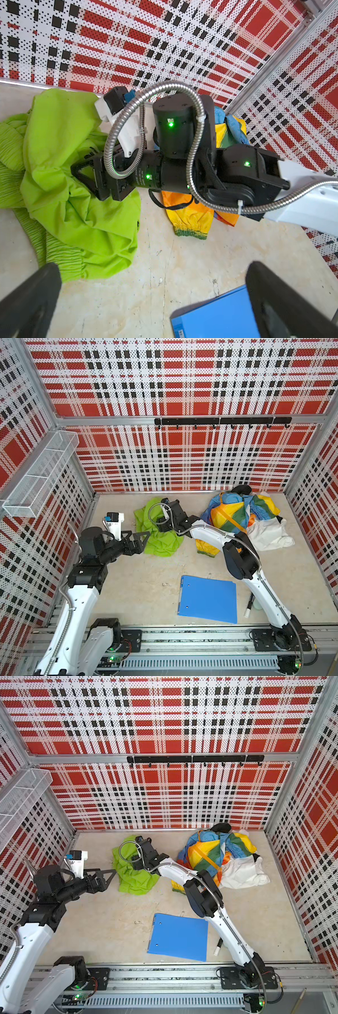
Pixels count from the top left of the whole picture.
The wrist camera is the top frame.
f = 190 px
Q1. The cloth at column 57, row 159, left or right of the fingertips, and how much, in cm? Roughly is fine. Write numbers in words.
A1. Left by thirteen centimetres

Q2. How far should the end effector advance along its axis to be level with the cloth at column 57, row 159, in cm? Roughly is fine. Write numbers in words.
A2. Eighteen centimetres

